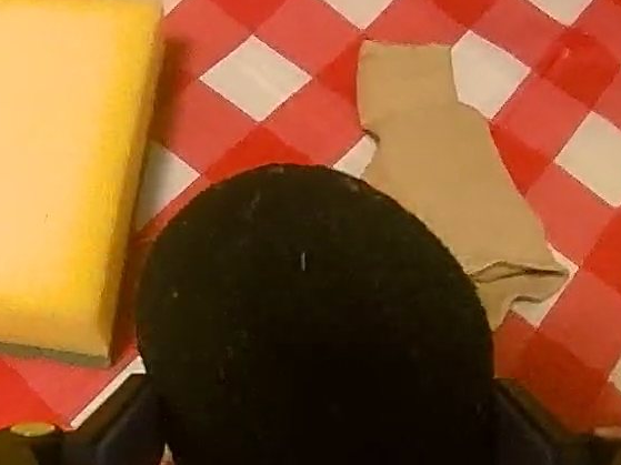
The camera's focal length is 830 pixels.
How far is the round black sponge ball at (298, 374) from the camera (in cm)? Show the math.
Physical span ≈ 5.9 cm
Opposite edges: (163, 416), (484, 318)
Apparent span = √((484 - 163)² + (416 - 318)²) = 336 px
Depth = focal length × physical span / apparent span = 830 × 5.9 / 336 = 14.6 cm
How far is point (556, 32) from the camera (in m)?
0.293
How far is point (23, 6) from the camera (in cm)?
23.7
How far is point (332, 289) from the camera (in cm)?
14.2
